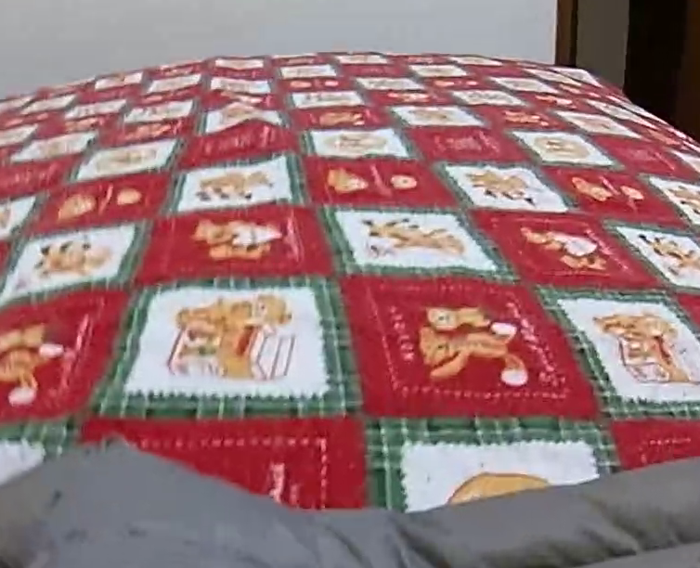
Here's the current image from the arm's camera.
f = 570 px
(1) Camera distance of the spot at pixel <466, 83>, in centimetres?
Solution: 72.8
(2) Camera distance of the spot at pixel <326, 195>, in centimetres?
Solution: 36.8
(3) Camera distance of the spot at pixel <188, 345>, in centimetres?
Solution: 22.0
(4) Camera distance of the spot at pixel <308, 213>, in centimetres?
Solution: 34.0
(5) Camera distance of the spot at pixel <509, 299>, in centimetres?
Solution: 26.8
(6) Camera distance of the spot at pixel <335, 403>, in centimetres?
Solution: 19.5
